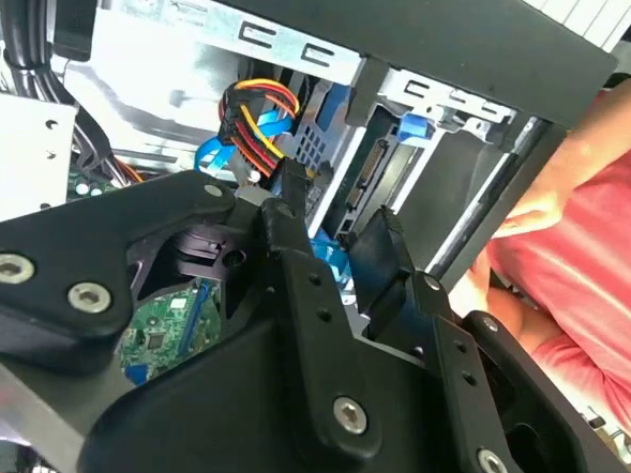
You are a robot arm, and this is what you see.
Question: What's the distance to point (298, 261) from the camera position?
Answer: ~3.6 inches

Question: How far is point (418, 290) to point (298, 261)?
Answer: ~1.6 inches

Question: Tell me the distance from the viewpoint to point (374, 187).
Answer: ~8.4 inches

